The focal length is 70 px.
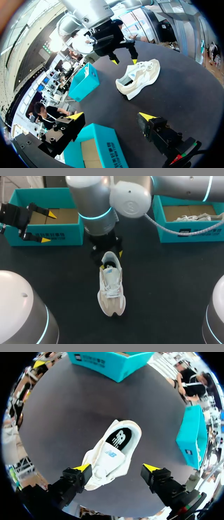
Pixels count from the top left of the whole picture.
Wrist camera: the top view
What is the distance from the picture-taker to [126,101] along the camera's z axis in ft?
1.282

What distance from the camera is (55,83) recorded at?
4.275m

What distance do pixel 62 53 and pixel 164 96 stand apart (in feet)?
20.683

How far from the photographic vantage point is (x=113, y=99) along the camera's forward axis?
1.498 ft

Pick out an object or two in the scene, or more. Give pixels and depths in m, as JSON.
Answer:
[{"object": "shoe", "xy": [139, 78], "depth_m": 0.324}]

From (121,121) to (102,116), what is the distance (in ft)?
0.442

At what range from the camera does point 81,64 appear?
2063 millimetres

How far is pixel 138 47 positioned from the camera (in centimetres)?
64.6

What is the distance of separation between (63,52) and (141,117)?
6265 mm

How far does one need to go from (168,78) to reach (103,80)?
509 mm

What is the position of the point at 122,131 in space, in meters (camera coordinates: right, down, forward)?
(0.053, 0.217, 0.296)

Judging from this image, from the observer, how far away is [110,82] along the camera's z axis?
578 millimetres

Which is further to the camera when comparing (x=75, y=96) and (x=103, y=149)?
(x=75, y=96)

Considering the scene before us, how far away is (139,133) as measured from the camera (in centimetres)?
24.9

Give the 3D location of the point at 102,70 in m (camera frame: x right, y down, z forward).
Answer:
(-0.098, -0.166, 0.793)

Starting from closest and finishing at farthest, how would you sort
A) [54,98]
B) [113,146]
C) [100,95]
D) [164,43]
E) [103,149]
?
[103,149] → [113,146] → [100,95] → [164,43] → [54,98]

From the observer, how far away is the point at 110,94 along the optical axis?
0.498 meters

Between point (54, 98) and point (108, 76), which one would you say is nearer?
point (108, 76)
